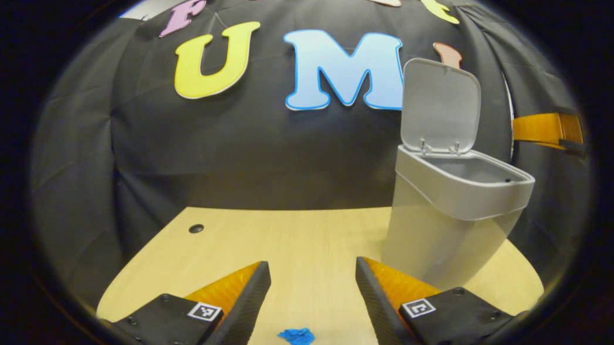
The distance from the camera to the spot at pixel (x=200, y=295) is 0.073 metres.
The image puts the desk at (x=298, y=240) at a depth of 0.543 metres.
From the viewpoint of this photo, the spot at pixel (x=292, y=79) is 0.543 metres away.
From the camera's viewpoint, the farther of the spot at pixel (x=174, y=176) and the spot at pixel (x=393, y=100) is the spot at pixel (x=174, y=176).
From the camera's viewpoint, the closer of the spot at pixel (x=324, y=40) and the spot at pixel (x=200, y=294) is the spot at pixel (x=200, y=294).
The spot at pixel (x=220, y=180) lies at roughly 0.678 metres from the camera.
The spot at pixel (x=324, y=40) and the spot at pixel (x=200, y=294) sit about 0.731 metres from each other.
